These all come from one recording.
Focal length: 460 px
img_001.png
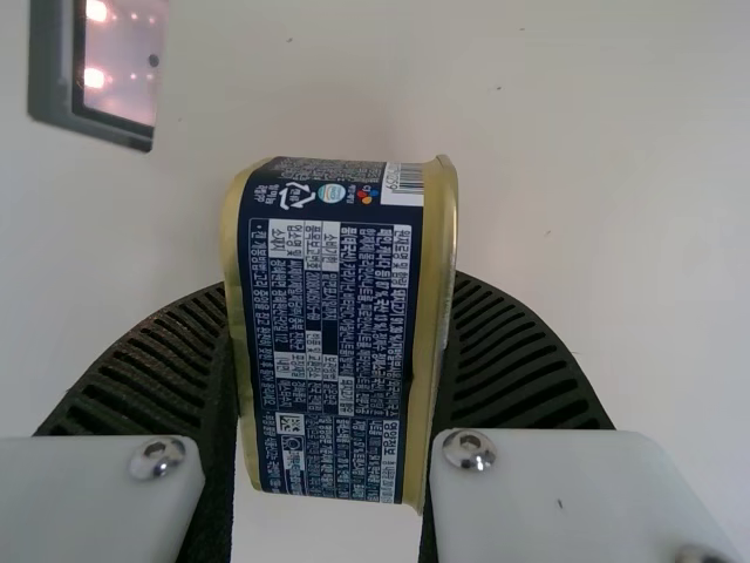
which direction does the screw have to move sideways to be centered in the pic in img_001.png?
right
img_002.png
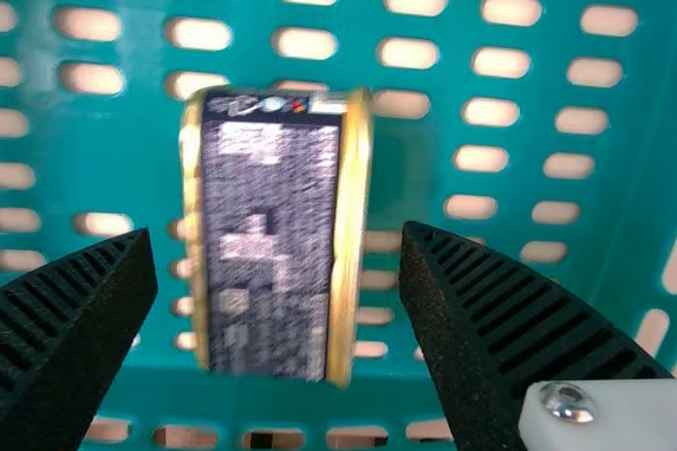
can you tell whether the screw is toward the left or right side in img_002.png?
right
